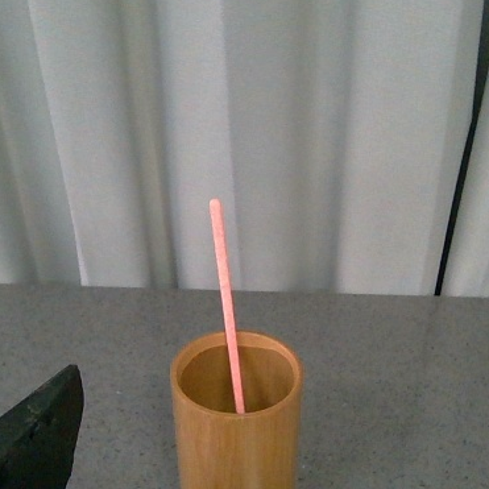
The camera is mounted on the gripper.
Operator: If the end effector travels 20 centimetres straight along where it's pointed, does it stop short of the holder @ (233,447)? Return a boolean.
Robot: False
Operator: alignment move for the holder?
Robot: The move is 1.5 centimetres left and 17.3 centimetres down.
